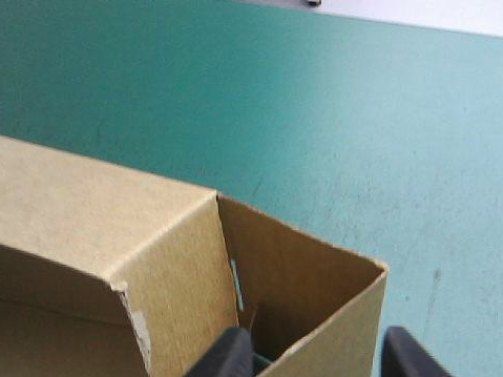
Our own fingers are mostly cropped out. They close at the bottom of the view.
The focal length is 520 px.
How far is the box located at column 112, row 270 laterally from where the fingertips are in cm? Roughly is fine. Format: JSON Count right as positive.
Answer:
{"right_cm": -9}
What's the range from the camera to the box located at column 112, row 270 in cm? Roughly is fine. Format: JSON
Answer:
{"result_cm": 25}
